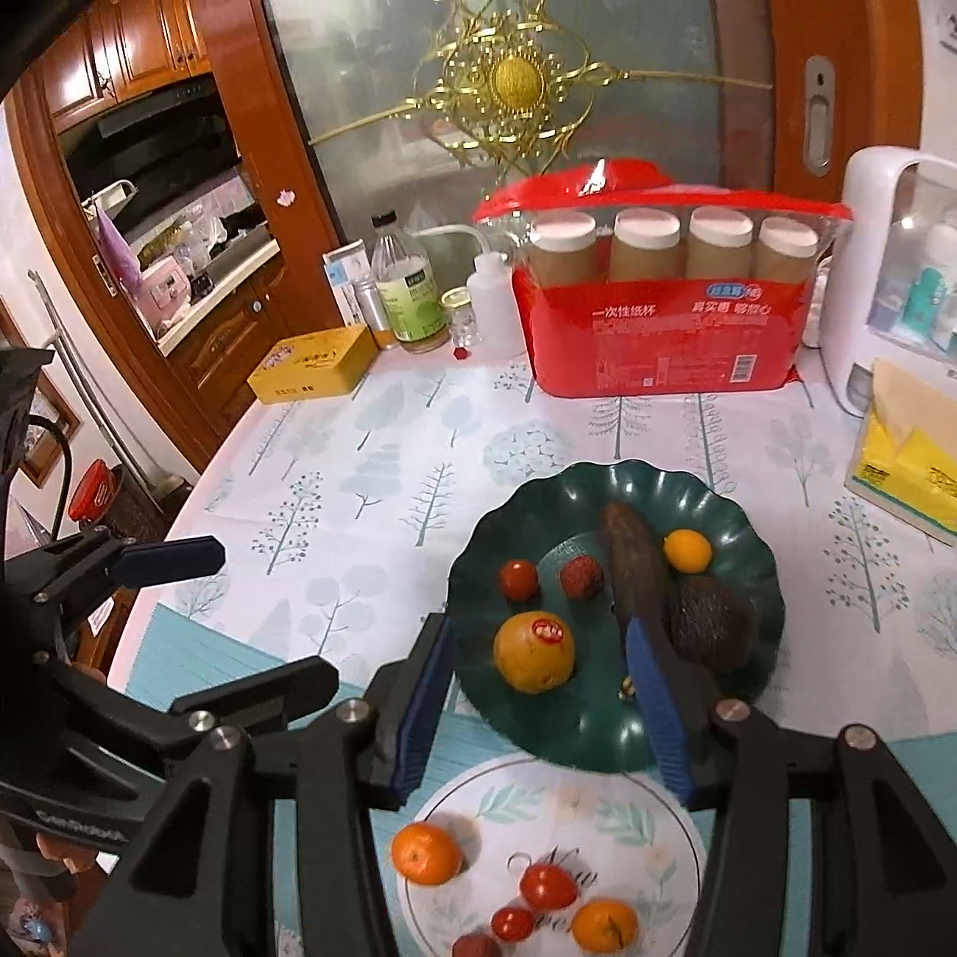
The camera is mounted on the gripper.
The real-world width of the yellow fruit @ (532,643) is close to 4.9 cm.
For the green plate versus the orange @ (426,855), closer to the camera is the orange.
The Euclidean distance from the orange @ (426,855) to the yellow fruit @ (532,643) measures 15.4 cm.
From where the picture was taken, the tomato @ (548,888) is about 19.2 cm away.
